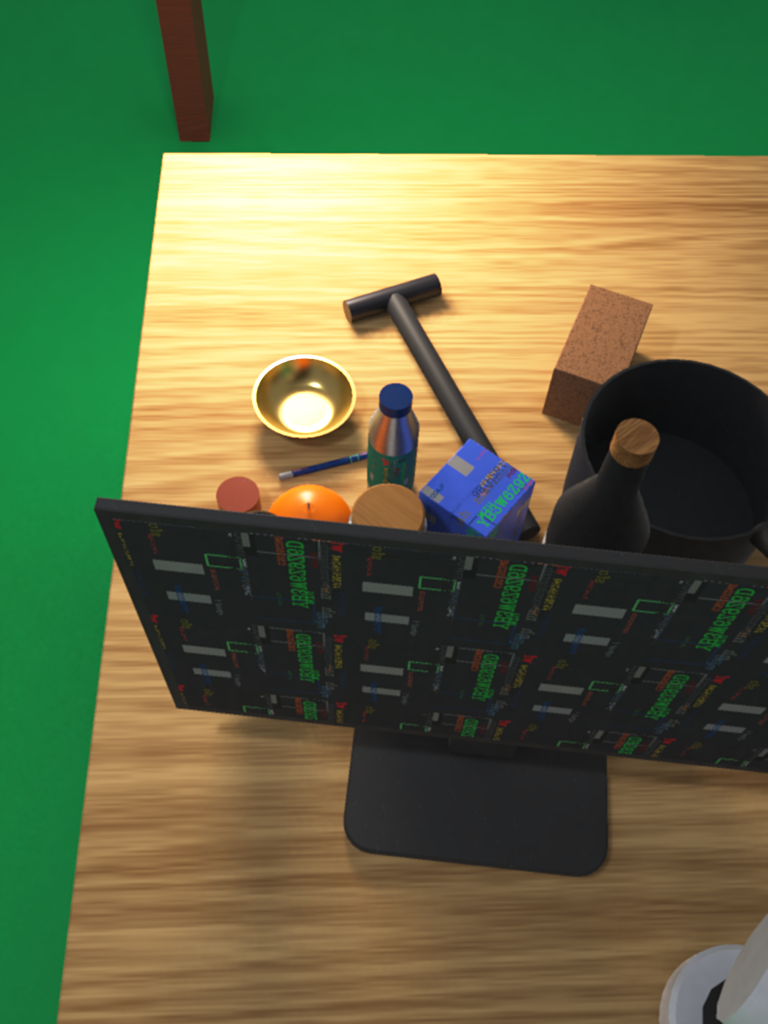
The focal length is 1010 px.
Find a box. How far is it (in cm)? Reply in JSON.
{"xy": [595, 351], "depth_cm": 102.3}
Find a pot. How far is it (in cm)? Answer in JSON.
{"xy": [691, 456], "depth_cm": 104.7}
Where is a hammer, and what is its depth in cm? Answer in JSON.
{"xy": [427, 358], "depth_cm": 107.7}
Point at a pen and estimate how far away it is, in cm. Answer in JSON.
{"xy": [323, 466], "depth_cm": 102.4}
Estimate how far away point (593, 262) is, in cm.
119.1
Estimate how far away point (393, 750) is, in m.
0.871
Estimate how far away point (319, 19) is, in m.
2.939
